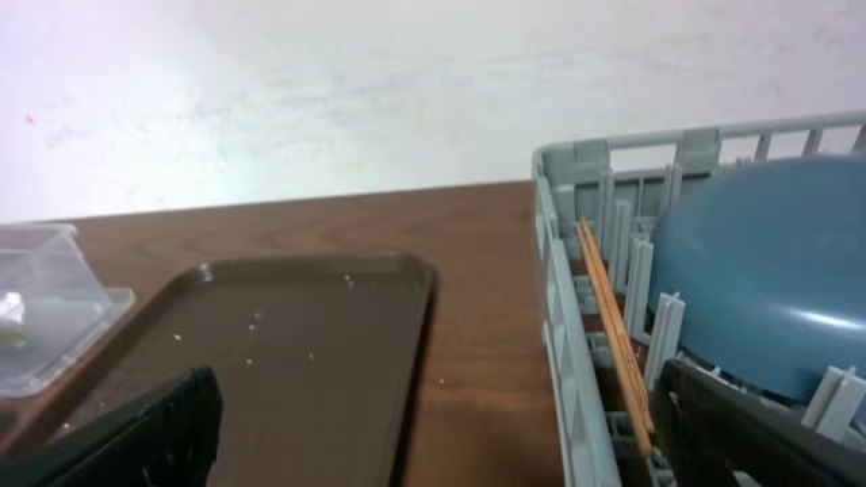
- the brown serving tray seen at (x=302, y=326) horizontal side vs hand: left
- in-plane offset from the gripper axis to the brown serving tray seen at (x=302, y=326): left: 12 centimeters, then down: 17 centimeters
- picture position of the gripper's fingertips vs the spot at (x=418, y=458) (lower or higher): higher
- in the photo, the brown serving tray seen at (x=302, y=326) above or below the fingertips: above
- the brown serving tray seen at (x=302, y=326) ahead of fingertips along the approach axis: 26 centimeters
